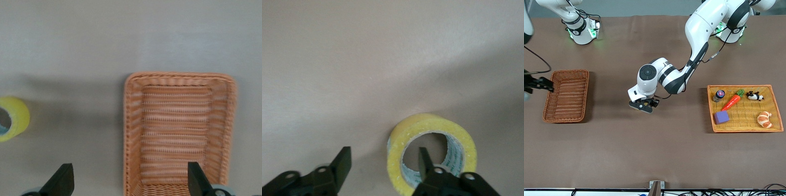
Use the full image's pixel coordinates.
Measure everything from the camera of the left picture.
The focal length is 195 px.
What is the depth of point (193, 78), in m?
0.415
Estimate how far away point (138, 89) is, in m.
0.462
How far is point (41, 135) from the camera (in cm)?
50.5
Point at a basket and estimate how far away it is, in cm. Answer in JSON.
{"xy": [132, 135], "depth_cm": 46.2}
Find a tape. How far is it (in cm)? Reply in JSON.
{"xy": [18, 115], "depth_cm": 46.8}
